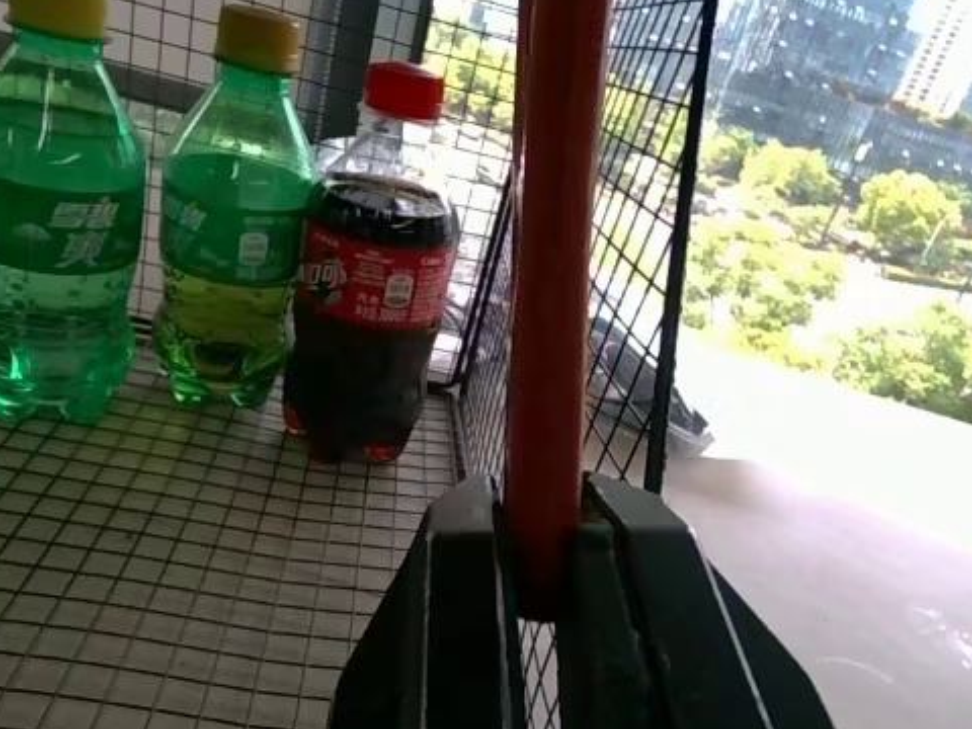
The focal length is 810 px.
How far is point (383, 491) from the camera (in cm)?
33.7
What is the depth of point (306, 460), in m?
0.347
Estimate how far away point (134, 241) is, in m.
0.309
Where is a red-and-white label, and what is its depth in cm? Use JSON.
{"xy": [363, 284], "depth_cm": 30.9}
